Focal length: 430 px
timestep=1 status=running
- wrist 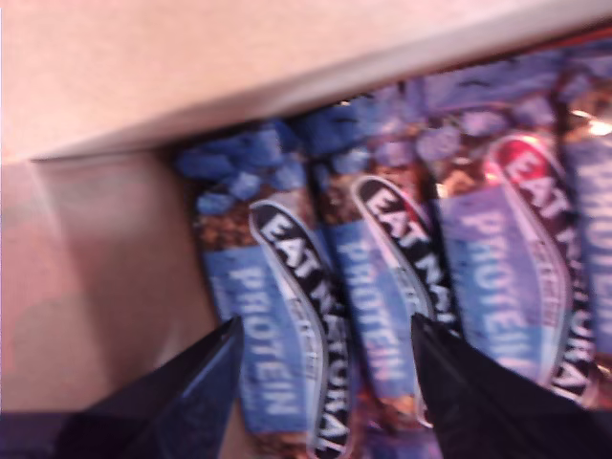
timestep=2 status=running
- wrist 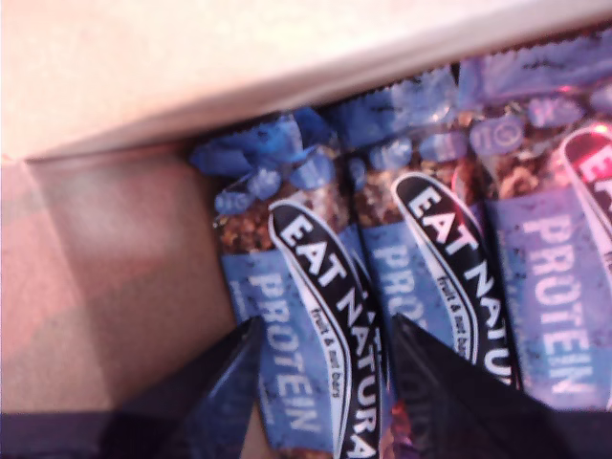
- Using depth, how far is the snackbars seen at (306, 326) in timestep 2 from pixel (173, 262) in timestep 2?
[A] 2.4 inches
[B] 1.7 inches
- B
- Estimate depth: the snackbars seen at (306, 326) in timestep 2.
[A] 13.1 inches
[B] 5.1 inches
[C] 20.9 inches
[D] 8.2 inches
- B
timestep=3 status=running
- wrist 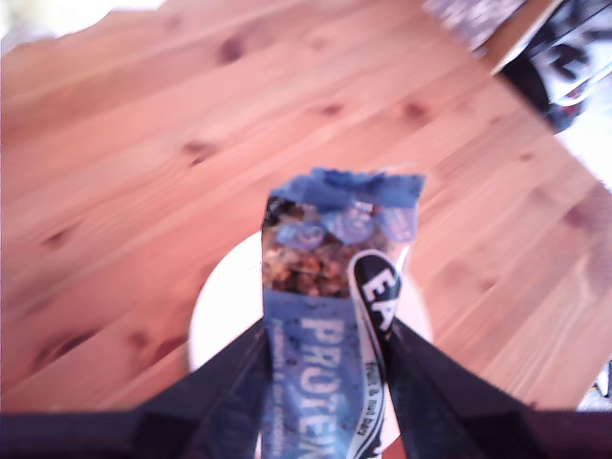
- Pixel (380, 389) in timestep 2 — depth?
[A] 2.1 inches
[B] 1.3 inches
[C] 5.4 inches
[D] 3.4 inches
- C
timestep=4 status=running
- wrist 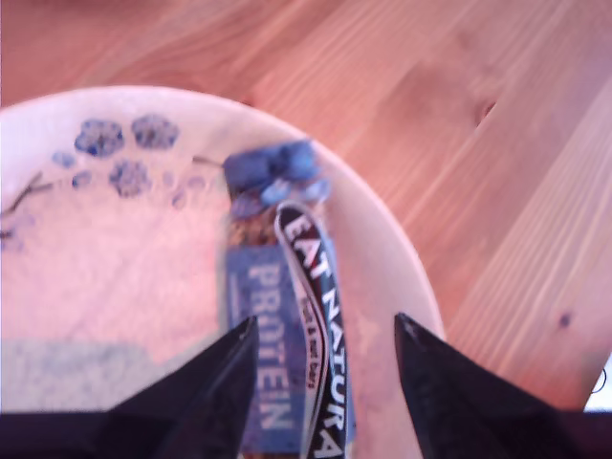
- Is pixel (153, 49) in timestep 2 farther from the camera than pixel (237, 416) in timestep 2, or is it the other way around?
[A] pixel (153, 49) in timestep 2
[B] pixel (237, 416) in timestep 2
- B
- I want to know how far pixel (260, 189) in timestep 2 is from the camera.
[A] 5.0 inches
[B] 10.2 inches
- A
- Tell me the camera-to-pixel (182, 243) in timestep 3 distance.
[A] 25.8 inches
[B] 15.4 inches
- B
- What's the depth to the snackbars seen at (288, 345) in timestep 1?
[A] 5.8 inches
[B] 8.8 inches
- A
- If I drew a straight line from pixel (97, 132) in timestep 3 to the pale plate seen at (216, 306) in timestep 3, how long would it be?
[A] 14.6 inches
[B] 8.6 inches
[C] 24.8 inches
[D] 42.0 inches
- B
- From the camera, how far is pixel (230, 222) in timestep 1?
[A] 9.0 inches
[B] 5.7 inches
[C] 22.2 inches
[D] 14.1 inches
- B
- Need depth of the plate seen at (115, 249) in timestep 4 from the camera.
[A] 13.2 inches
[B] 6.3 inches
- B
